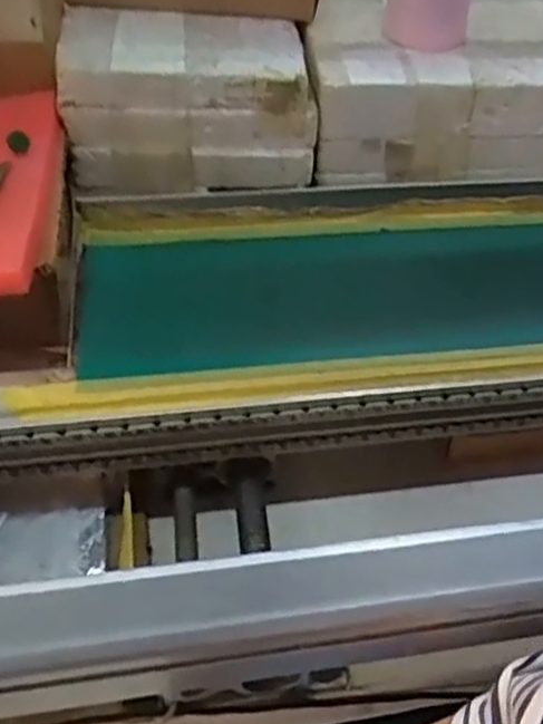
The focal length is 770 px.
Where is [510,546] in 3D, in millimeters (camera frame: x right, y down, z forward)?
(132, 102, 414)

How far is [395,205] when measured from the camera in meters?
0.632

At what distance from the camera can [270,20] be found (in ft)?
2.381

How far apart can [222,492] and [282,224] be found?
0.219 m

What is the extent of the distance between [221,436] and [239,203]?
205mm

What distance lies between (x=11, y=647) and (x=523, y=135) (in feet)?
2.042

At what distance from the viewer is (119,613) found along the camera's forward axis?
1.286 ft

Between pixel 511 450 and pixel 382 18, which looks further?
pixel 382 18

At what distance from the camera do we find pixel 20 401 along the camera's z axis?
49.0 centimetres

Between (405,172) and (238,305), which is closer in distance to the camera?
(238,305)

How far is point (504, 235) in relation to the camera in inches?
24.45

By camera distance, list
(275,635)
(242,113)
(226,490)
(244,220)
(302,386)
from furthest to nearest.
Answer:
(242,113) > (244,220) > (226,490) > (302,386) > (275,635)

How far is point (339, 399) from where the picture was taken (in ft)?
1.645

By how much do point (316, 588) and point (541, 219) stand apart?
0.394 meters

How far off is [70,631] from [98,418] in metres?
0.141

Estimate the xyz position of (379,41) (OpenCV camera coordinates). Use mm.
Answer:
(104, -304, 743)

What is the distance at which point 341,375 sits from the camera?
1.653ft

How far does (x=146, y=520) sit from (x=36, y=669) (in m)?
0.175

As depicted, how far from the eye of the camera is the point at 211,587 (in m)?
0.403

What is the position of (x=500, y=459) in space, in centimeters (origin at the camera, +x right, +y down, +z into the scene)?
(18.2, 7.7, 59.9)

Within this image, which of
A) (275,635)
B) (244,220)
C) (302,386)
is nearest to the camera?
(275,635)

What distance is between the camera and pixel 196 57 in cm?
68.8

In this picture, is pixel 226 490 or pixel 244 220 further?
pixel 244 220
